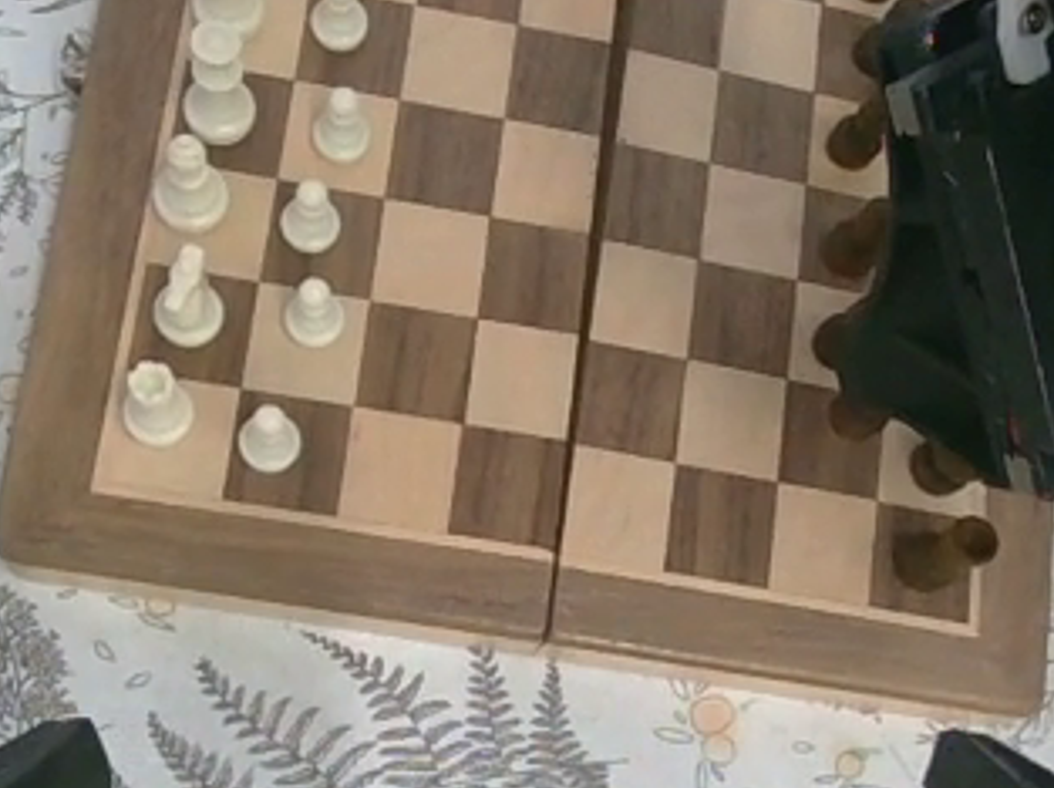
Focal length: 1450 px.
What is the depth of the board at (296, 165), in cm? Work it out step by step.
True size: about 14.2 cm
Edges: (76, 138), (594, 203)
Size in the image = sqrt((594 - 76)^2 + (203 - 138)^2) = 522 px
Distance = focal length * true size / size in the image = 1450 * 14.2 / 522 = 39.4 cm
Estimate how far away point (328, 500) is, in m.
0.380
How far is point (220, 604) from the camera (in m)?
0.385
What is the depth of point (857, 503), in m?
0.408
